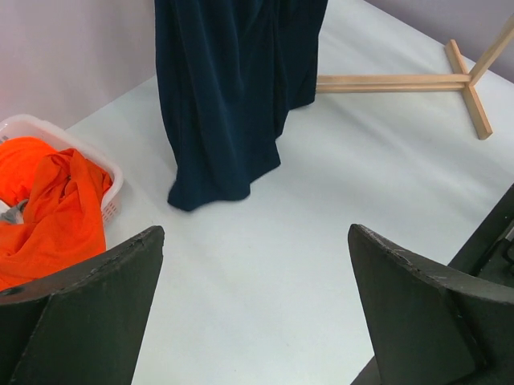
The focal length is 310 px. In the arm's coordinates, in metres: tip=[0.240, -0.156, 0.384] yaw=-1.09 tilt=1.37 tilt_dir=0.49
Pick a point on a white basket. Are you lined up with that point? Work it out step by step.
White basket: pixel (113, 172)
Spot straight below the gripper: (264, 320)
Offset right in the image ~ -0.232 m
Offset up in the image ~ 0.204 m
Image right, in the arm's axes = (cos(yaw), sin(yaw)) = (cos(-1.09), sin(-1.09)) = (0.462, -0.887)
Image up, in the arm's axes = (-sin(yaw), cos(yaw)) = (0.887, 0.462)
Move = offset right * image right + offset up * image up = -0.232 * (0.462, -0.887) + 0.204 * (0.887, 0.462) = (0.074, 0.300) m
Target = tip + move = (0.240, -0.156) + (0.074, 0.300) = (0.314, 0.144) m
Distance to move = sqrt(0.074**2 + 0.300**2) = 0.309 m
Lined up (within 0.02 m)? 0.309 >= 0.02, so no
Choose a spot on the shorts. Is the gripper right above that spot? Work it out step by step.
Shorts: pixel (226, 89)
Spot straight below the gripper: (264, 320)
Offset right in the image ~ -0.053 m
Offset up in the image ~ 0.299 m
Image right, in the arm's axes = (cos(yaw), sin(yaw)) = (cos(-1.09), sin(-1.09)) = (0.462, -0.887)
Image up, in the arm's axes = (-sin(yaw), cos(yaw)) = (0.887, 0.462)
Move = offset right * image right + offset up * image up = -0.053 * (0.462, -0.887) + 0.299 * (0.887, 0.462) = (0.241, 0.185) m
Target = tip + move = (0.240, -0.156) + (0.241, 0.185) = (0.481, 0.029) m
Distance to move = sqrt(0.241**2 + 0.185**2) = 0.304 m
Lined up (within 0.02 m)? 0.304 >= 0.02, so no
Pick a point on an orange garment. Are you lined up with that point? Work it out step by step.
Orange garment: pixel (48, 201)
Spot straight below the gripper: (264, 320)
Offset right in the image ~ -0.290 m
Offset up in the image ~ 0.136 m
Image right, in the arm's axes = (cos(yaw), sin(yaw)) = (cos(-1.09), sin(-1.09)) = (0.462, -0.887)
Image up, in the arm's axes = (-sin(yaw), cos(yaw)) = (0.887, 0.462)
Move = offset right * image right + offset up * image up = -0.290 * (0.462, -0.887) + 0.136 * (0.887, 0.462) = (-0.013, 0.320) m
Target = tip + move = (0.240, -0.156) + (-0.013, 0.320) = (0.227, 0.164) m
Distance to move = sqrt((-0.013)**2 + 0.320**2) = 0.320 m
Lined up (within 0.02 m)? 0.320 >= 0.02, so no
